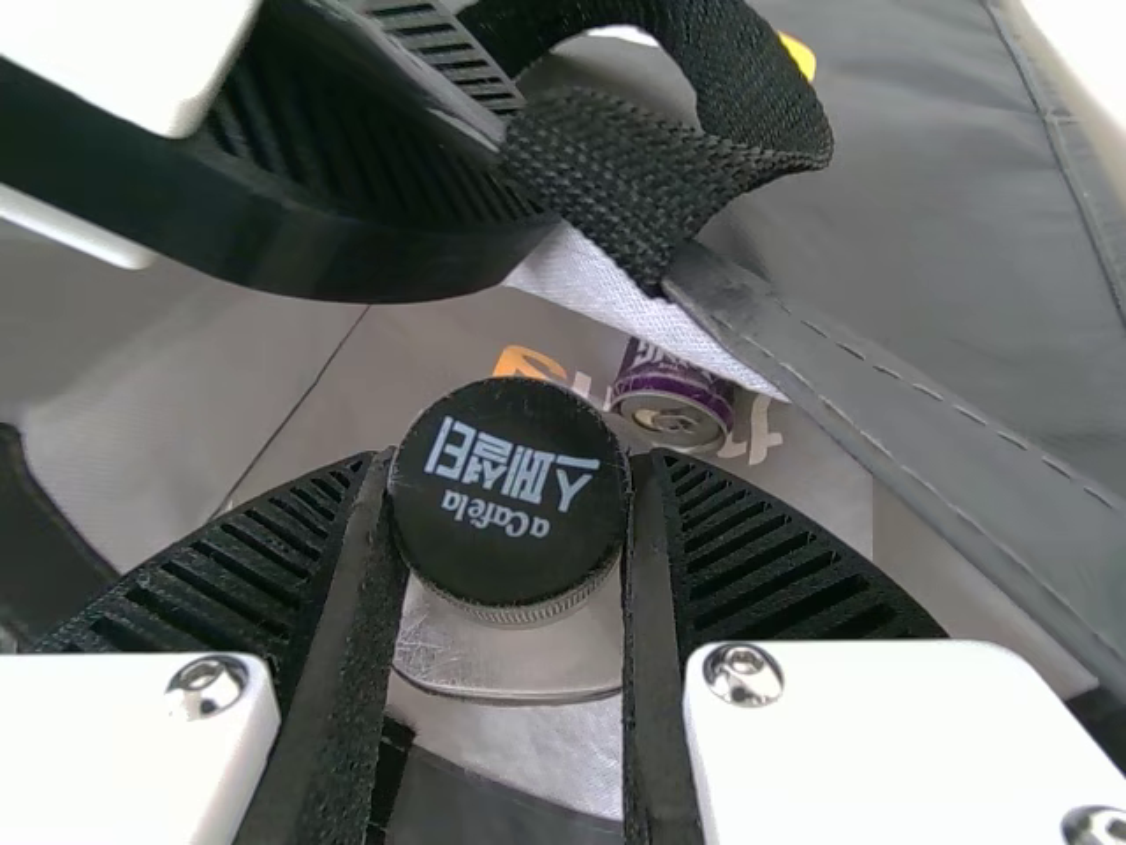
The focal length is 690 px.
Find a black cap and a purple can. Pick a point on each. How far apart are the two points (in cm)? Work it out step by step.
Black cap: pixel (511, 474), depth ≈ 10.6 cm
Purple can: pixel (678, 404), depth ≈ 29.1 cm
Difference in the image plane ≈ 5.8 cm
Depth difference = 29.1 - 10.6 = 18.5 cm
Distance = √(difference in the image plane² + depth difference²) = √(5.8² + 18.5²) = 19.4 cm
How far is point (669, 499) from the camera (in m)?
0.103
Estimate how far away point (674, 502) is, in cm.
10.3
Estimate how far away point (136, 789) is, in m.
0.054
